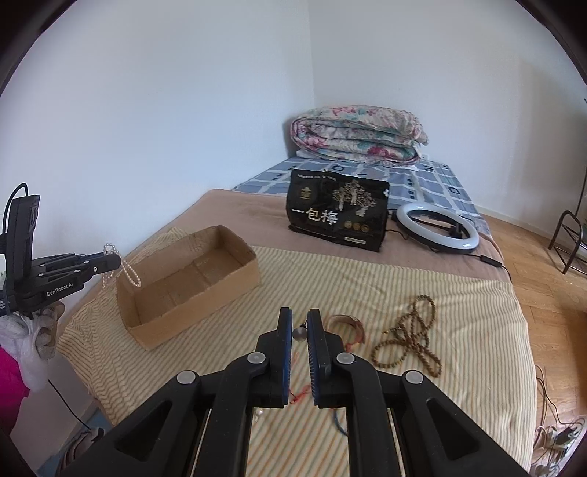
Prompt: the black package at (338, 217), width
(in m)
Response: 0.156

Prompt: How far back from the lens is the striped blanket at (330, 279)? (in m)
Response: 0.413

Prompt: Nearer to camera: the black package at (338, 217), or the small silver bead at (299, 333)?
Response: small silver bead

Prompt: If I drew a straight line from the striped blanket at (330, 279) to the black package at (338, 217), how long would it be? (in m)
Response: 0.153

